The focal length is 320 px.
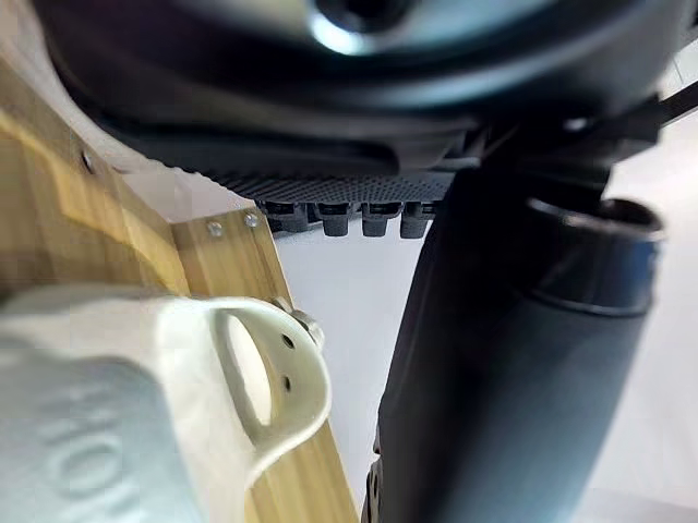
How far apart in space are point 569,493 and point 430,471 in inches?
0.79

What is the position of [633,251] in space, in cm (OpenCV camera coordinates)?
(3.3, -0.3, 3.9)

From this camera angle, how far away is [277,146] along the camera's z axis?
0.05m

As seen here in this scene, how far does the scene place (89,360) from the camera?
7.3 cm

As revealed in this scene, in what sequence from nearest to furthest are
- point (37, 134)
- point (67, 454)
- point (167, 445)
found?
point (67, 454) → point (167, 445) → point (37, 134)

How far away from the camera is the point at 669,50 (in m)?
0.04

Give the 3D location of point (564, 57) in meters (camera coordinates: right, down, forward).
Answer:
(0.024, -0.027, 0.039)

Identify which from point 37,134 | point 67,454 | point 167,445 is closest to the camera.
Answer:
point 67,454

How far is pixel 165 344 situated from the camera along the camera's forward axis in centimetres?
10.0

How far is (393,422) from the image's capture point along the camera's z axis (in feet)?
0.21

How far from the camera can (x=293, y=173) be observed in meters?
0.06

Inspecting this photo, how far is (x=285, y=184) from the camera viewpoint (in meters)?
0.07

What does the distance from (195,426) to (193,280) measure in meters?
0.18

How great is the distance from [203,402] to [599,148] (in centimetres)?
12.4

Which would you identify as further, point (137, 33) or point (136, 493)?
point (136, 493)

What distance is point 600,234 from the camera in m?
0.04

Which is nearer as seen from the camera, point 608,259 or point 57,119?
point 608,259

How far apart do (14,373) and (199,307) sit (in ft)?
0.25

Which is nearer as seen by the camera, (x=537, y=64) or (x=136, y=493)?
(x=537, y=64)

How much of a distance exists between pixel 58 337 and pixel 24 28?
127 mm

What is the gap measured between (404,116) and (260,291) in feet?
0.78

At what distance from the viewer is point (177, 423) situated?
0.09m

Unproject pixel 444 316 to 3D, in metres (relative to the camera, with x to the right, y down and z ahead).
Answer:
(0.013, 0.006, 0.052)
